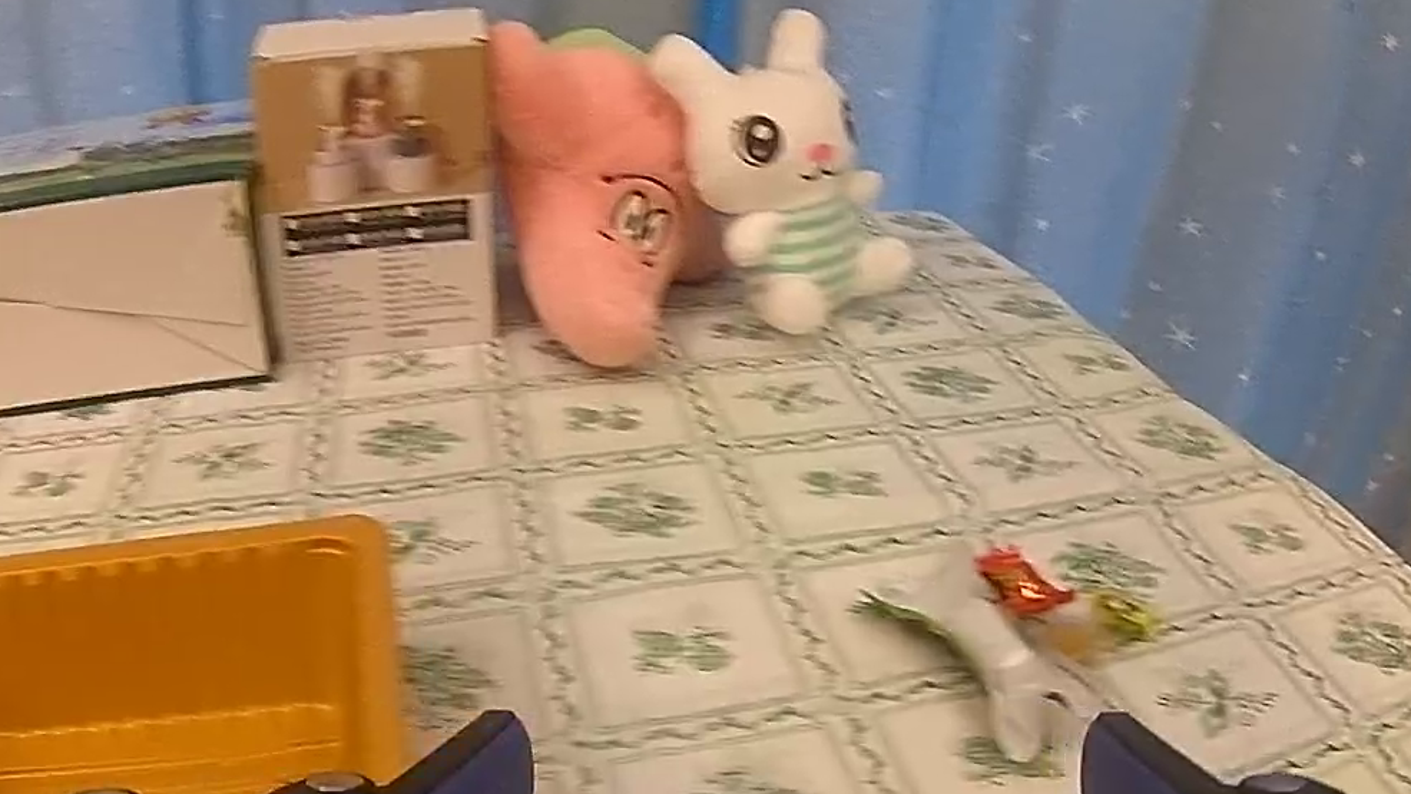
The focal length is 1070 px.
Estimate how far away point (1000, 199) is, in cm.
94.2
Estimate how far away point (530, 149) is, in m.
0.59
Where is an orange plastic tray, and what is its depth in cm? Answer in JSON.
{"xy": [204, 672], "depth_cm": 34.8}
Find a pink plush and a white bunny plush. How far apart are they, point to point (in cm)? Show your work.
Pink plush: pixel (609, 219), depth ≈ 60.6 cm
White bunny plush: pixel (768, 135), depth ≈ 59.6 cm
Gap across the image ≈ 10.4 cm
Depth gap = 60.6 - 59.6 = 1.0 cm
Total distance = sqrt(gap across the image^2 + depth gap^2) = sqrt(10.4^2 + 1.0^2) = 10.4 cm
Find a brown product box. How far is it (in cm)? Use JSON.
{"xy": [371, 109], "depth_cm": 52.4}
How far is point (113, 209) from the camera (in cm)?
47.5
